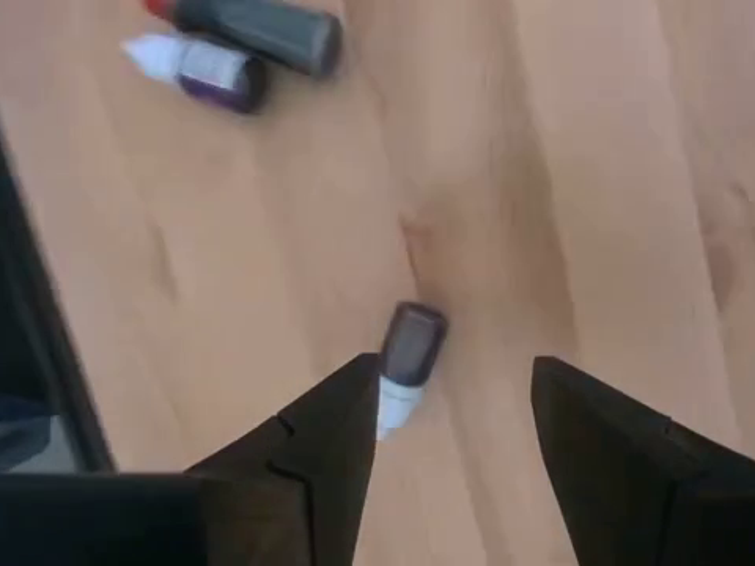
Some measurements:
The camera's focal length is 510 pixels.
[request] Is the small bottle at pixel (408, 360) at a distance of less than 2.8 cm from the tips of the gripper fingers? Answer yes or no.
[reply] no
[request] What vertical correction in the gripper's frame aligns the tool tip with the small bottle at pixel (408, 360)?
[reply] down 2.6 cm
